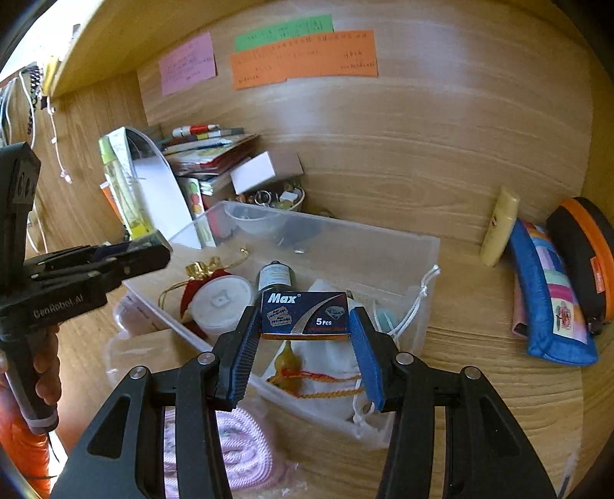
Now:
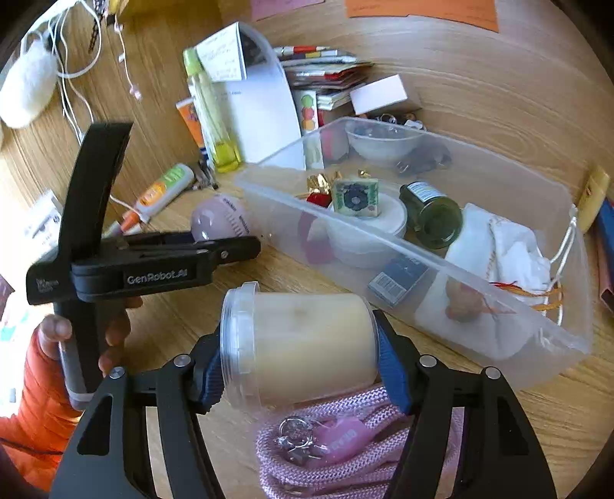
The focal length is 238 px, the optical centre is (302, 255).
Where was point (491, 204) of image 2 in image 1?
[358, 268]
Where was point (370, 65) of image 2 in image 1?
[255, 138]
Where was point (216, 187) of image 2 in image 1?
hidden
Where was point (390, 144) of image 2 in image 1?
[263, 222]
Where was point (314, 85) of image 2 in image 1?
[196, 172]
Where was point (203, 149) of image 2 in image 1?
[125, 226]
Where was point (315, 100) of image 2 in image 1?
[198, 186]
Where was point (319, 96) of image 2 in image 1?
[201, 183]
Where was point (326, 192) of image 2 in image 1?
[200, 278]
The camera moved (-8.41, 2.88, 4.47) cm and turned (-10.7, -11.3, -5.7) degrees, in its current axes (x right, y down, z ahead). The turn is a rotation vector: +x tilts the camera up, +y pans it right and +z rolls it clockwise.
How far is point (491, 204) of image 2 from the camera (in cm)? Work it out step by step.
Match in image 1: (358, 268)
Lens distortion: too large to triangulate
Depth ≈ 17.5 cm
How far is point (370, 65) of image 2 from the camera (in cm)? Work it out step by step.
Match in image 1: (255, 138)
Lens distortion: too large to triangulate
Depth ≈ 24.1 cm
